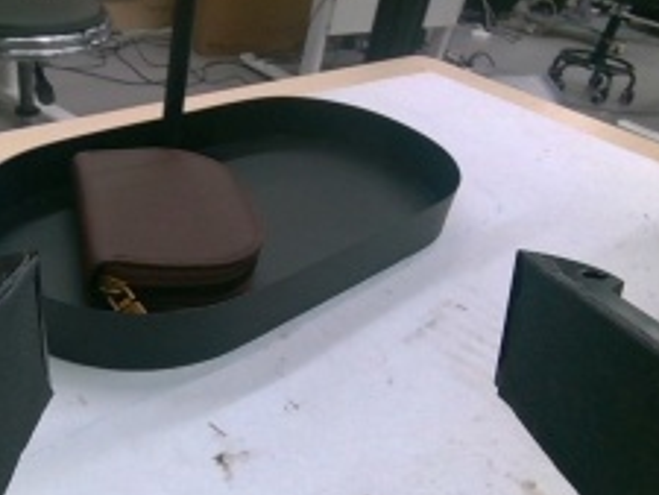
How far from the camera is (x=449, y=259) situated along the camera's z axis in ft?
1.220

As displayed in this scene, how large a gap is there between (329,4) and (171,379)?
209.9 cm

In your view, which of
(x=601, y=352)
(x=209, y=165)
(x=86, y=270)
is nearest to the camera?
(x=601, y=352)

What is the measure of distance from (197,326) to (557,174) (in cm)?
35.4

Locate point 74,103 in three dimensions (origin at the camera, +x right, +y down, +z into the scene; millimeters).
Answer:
(-824, -469, 1977)

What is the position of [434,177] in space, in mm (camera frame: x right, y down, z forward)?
(63, -44, 419)

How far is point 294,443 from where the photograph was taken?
23.4 centimetres

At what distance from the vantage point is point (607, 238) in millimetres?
435

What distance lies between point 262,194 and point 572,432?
0.310 meters

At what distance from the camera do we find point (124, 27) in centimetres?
270.0

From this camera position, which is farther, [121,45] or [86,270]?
[121,45]

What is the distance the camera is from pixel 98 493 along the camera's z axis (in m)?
0.195

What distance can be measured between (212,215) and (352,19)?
2076mm

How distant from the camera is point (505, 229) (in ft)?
1.364

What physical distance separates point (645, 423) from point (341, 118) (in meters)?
0.392

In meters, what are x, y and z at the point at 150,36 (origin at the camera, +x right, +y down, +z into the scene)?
(-0.772, -0.909, 2.693)

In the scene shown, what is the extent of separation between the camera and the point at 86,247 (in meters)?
0.269

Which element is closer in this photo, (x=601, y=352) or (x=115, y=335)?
(x=601, y=352)

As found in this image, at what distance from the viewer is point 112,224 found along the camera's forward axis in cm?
27.7

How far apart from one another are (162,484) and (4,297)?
144mm

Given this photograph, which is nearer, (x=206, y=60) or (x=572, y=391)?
(x=572, y=391)

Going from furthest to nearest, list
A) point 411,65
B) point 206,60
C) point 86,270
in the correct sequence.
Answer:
point 206,60 → point 411,65 → point 86,270

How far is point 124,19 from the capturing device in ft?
8.801
